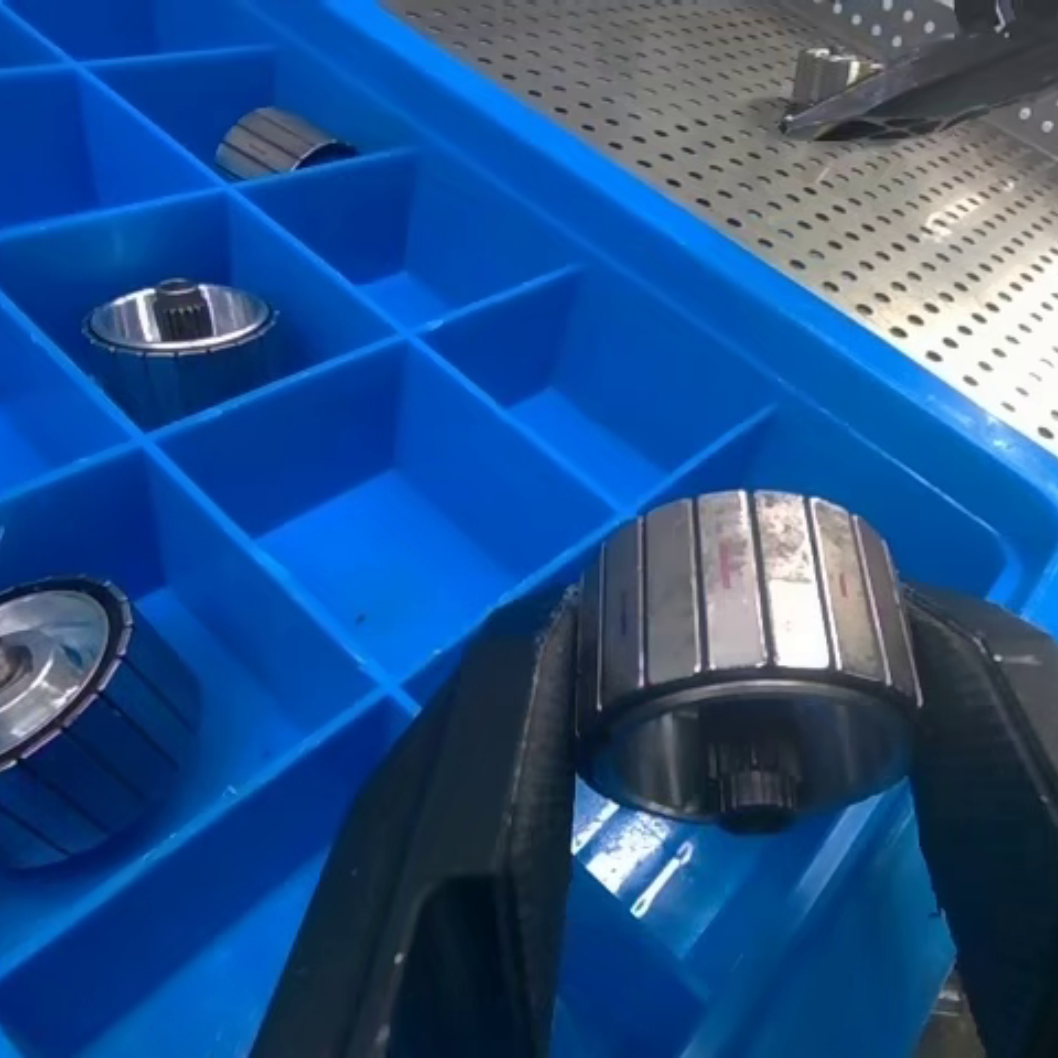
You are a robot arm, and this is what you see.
In a left-to-right scan of the image, is the ribbed metal roller met before or after the midpoint?
Answer: After
Is the ribbed metal roller neither left of the centre nor in the exact middle of the photo?
Answer: Yes
